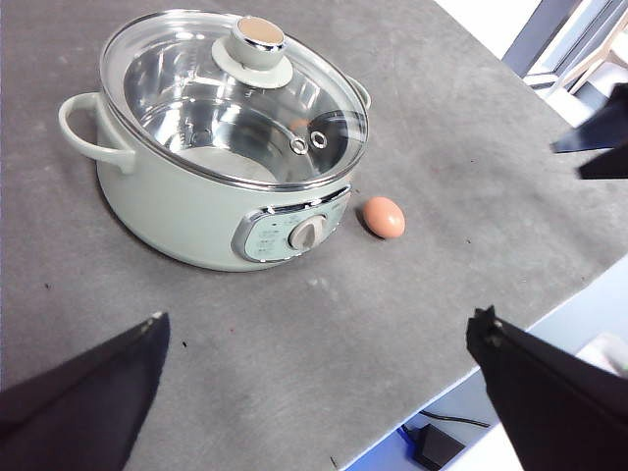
Query: In millimetres, how far is the pot side handle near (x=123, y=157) from the fingertips along x, y and z, given camera axes x right, y down, z forward? Positive values mean it lies in that axis's positive direction from the fingertips.
Result: (-149, -86, 204)
Query: Express the lid's location in a fingertip-centered frame whose axes match the camera (x right, y down, z forward). Units: millimetres.
Result: (-34, -151, 365)
Query: Give the round knob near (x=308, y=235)'s coordinates in the camera frame, in millimetres, with axes x right, y down, z forward.
Result: (-11, -1, 392)
Query: Relative to the camera, where is the egg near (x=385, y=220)? Axes are x right, y down, z forward; units are millimetres.
Result: (77, -19, 532)
